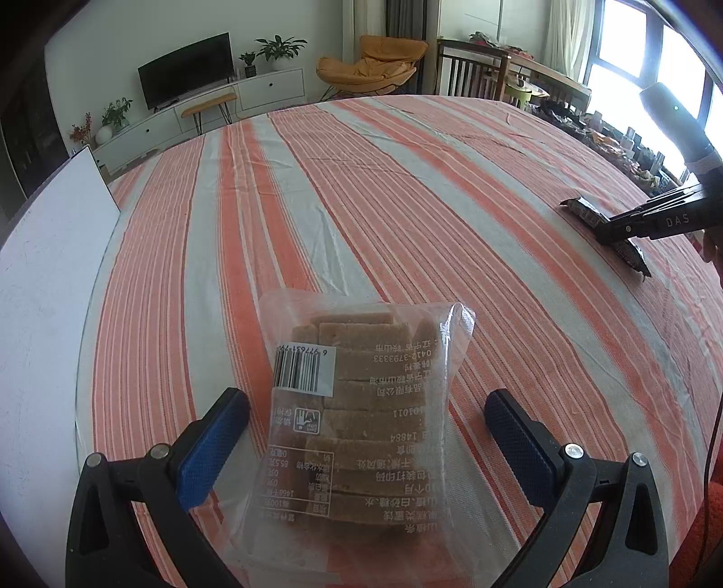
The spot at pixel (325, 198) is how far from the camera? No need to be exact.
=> Around 20 centimeters
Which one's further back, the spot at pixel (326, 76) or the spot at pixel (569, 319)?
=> The spot at pixel (326, 76)
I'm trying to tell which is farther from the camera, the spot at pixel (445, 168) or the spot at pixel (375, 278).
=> The spot at pixel (445, 168)
